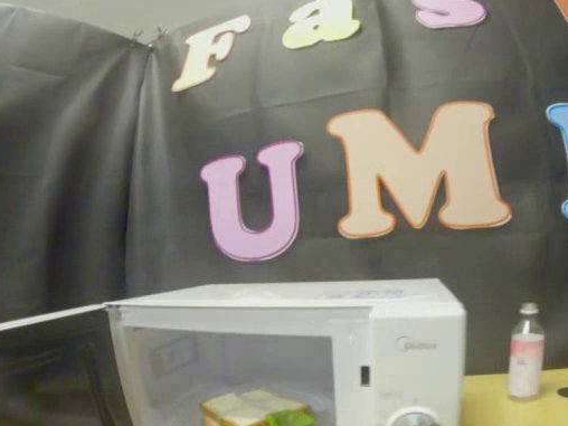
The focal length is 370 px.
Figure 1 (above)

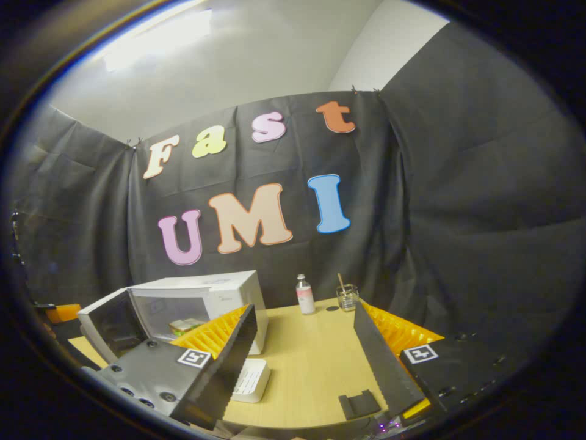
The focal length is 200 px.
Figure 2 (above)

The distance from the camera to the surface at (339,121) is 0.97 meters.
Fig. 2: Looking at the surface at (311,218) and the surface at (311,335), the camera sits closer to the surface at (311,335).
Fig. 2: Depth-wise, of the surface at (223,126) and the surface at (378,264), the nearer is the surface at (378,264).
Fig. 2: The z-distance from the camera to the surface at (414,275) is 0.81 meters.
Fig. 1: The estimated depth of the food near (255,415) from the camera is 0.37 meters.
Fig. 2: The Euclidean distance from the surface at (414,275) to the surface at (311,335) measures 0.63 meters.
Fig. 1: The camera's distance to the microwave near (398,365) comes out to 0.25 meters.
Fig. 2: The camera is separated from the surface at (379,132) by 0.90 meters.
